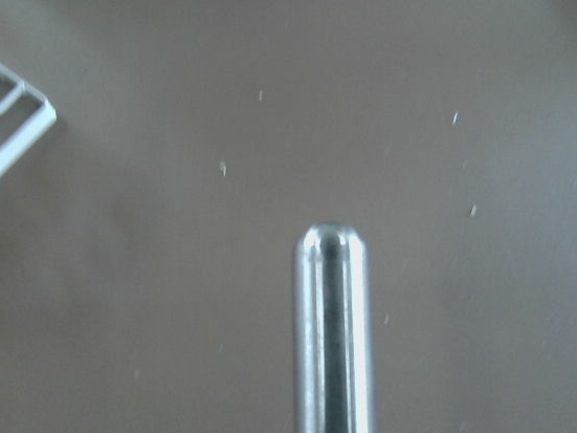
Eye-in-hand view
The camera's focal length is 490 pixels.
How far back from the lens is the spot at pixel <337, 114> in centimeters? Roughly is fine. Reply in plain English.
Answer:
The depth is 38 cm.
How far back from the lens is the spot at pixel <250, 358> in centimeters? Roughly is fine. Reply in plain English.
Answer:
The depth is 31 cm.
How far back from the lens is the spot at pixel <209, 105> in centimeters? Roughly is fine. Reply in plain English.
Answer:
The depth is 38 cm.
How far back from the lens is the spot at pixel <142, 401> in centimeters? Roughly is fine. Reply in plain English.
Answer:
The depth is 30 cm.
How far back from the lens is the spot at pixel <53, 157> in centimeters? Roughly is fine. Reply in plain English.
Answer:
The depth is 36 cm.
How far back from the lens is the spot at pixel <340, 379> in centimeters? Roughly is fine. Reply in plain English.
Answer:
The depth is 11 cm.
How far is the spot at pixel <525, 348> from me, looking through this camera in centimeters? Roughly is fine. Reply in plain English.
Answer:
31 cm or so.
